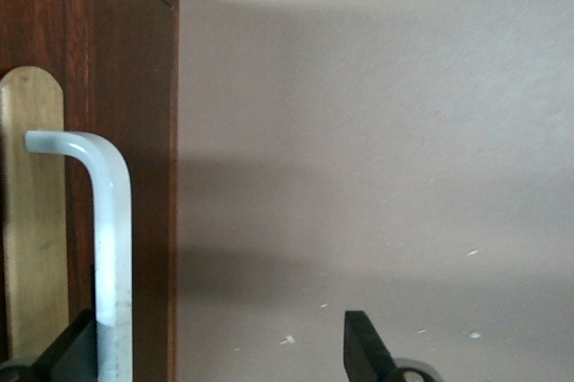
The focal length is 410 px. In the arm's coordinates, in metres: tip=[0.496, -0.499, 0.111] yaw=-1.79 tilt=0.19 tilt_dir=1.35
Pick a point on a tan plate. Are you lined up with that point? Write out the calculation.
Tan plate: pixel (32, 226)
Where the gripper would land: (268, 253)
Gap right in the image ≈ -0.058 m
Gap up in the image ≈ 0.050 m
Image right, in the arm's axes = (cos(yaw), sin(yaw)) = (cos(-1.79), sin(-1.79)) = (-0.217, -0.976)
Image up, in the arm's axes = (-sin(yaw), cos(yaw)) = (0.976, -0.217)
Move = gap right × image right + gap up × image up = -0.058 × (-0.217, -0.976) + 0.050 × (0.976, -0.217) = (0.061, 0.046) m
New position = tip + move = (0.496, -0.499) + (0.061, 0.046) = (0.557, -0.453) m
Length of the move = √(0.061² + 0.046²) = 0.076 m
Lined up (within 0.02 m)? 0.076 ≥ 0.02, so no
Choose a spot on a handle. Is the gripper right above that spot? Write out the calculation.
Handle: pixel (112, 257)
Where the gripper would land: (268, 253)
Gap right in the image ≈ -0.024 m
Gap up in the image ≈ 0.042 m
Image right, in the arm's axes = (cos(yaw), sin(yaw)) = (cos(-1.79), sin(-1.79)) = (-0.217, -0.976)
Image up, in the arm's axes = (-sin(yaw), cos(yaw)) = (0.976, -0.217)
Move = gap right × image right + gap up × image up = -0.024 × (-0.217, -0.976) + 0.042 × (0.976, -0.217) = (0.046, 0.014) m
New position = tip + move = (0.496, -0.499) + (0.046, 0.014) = (0.542, -0.485) m
Length of the move = √(0.046² + 0.014²) = 0.048 m
Lined up (within 0.02 m)? 0.048 ≥ 0.02, so no
